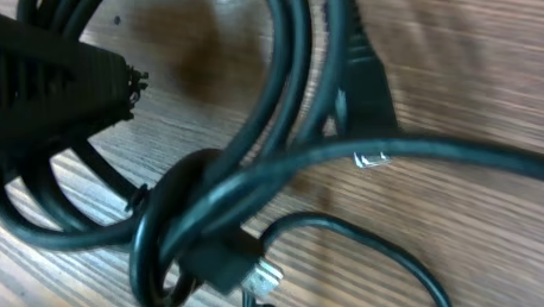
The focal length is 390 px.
the depth at the plug at [226, 262] (cm)? Tell me briefly.
=> The depth is 11.1 centimeters.
Tell me how wide the plug at [226, 262] is. Use cm. Tell me briefly.
=> Somewhere near 2.0 centimeters.
